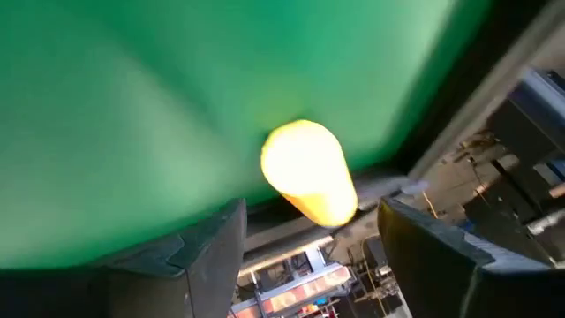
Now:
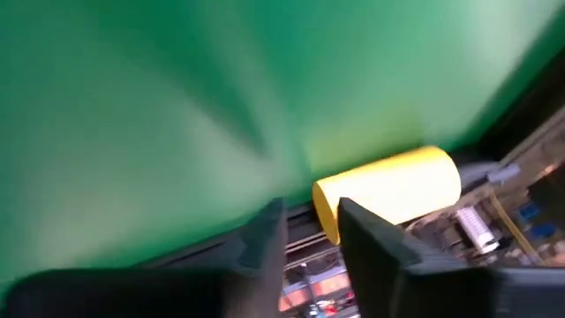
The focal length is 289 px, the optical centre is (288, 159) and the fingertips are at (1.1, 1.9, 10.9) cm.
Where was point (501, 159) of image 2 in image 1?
[409, 172]
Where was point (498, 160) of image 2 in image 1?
[406, 173]
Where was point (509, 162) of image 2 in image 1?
[418, 177]
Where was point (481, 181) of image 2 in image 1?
[396, 193]
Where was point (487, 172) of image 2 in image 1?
[400, 185]
